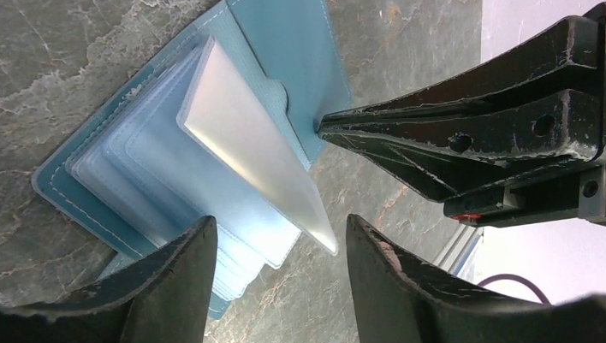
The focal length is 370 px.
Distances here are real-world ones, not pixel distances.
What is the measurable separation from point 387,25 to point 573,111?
0.605ft

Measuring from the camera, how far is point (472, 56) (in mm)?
461

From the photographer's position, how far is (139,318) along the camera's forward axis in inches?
2.61

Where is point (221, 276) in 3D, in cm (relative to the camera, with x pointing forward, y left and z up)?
(16.2, 3.6, -4.7)

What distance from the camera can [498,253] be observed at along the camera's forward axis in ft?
2.014

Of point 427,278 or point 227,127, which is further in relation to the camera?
point 227,127

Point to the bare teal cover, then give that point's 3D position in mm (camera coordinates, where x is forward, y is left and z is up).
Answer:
(284, 32), at (179, 9, 67)

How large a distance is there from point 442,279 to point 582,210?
0.266 ft

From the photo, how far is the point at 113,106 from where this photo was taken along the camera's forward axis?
12.6 cm

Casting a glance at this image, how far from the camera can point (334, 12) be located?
0.746 feet

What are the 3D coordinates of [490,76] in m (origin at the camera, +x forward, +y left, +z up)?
(0.154, -0.076, 0.038)

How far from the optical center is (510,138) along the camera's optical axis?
0.139 meters

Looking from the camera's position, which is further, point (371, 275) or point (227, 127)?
point (227, 127)

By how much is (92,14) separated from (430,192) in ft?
0.592

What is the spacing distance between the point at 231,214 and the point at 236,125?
0.040 meters

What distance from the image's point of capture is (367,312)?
0.108 m

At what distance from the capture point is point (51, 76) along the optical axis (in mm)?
112

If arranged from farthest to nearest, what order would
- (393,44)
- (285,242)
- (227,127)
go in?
(393,44), (285,242), (227,127)
